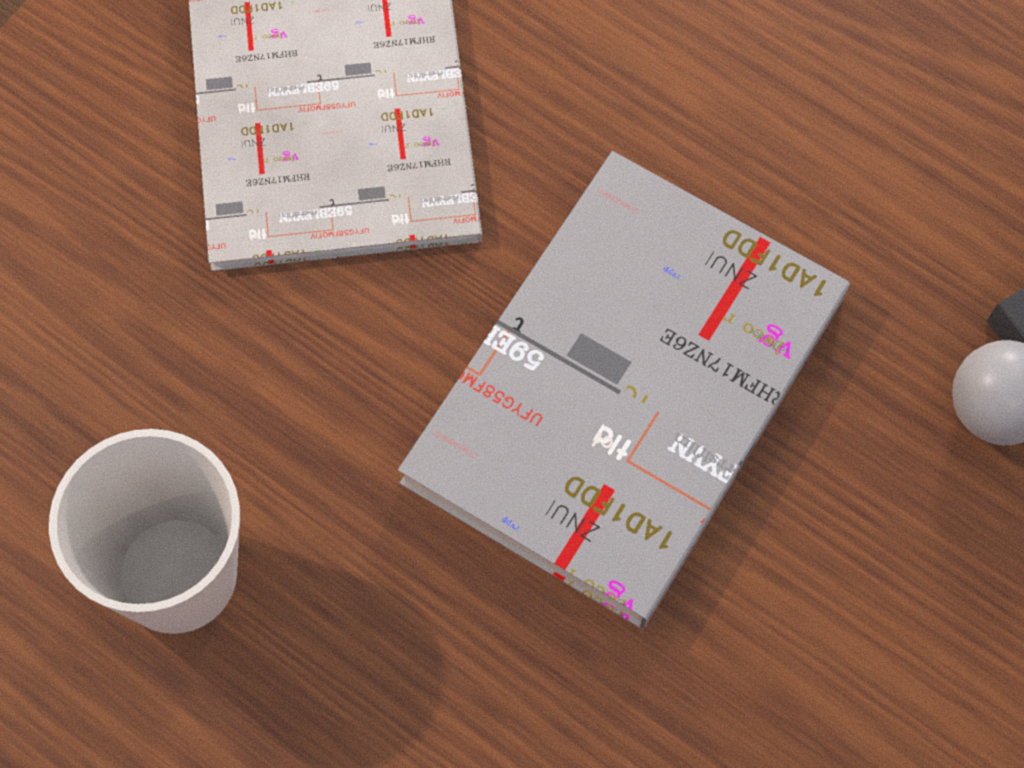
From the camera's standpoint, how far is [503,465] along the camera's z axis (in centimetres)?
85.3

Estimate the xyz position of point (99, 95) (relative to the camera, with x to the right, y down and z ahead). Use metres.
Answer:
(-0.199, -0.139, 0.937)

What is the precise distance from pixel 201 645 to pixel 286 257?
0.610ft

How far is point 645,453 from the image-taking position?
856 mm

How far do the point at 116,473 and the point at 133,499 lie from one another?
28 millimetres

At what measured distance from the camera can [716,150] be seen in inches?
36.64

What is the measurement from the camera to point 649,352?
2.862 feet

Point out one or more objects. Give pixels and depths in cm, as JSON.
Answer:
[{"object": "ball", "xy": [992, 392], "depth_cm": 84.4}]

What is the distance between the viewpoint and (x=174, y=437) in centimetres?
78.6

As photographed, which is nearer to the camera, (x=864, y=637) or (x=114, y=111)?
(x=864, y=637)

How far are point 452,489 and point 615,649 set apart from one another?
0.099 meters

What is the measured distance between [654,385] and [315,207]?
0.592 feet

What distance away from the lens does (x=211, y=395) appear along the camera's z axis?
2.899 feet

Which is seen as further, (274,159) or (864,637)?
(274,159)

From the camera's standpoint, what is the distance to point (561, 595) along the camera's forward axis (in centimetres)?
85.3

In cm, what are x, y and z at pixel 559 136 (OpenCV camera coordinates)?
(2.3, -11.9, 93.2)

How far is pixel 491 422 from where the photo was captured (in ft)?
2.821
